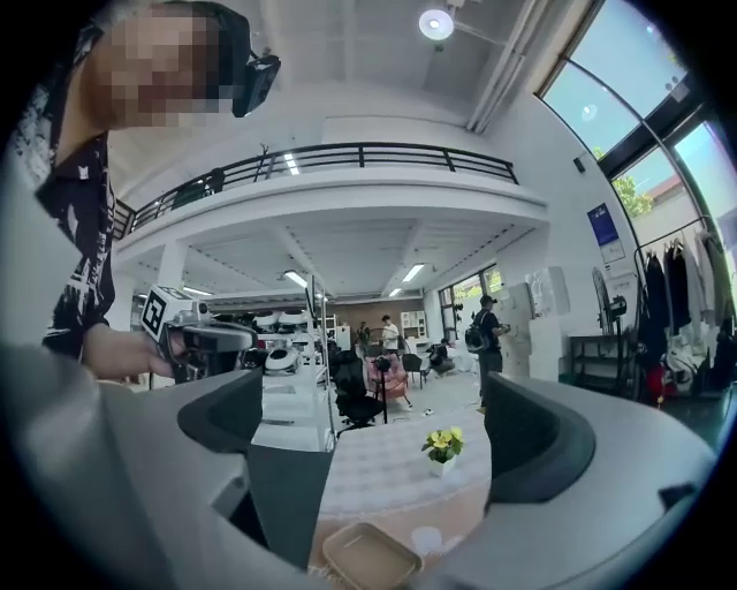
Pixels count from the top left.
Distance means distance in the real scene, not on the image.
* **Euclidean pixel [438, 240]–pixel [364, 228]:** 1.57m.
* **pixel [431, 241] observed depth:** 3.34m.
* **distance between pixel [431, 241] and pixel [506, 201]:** 1.59m.
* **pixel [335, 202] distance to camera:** 1.84m.
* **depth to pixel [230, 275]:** 4.02m.
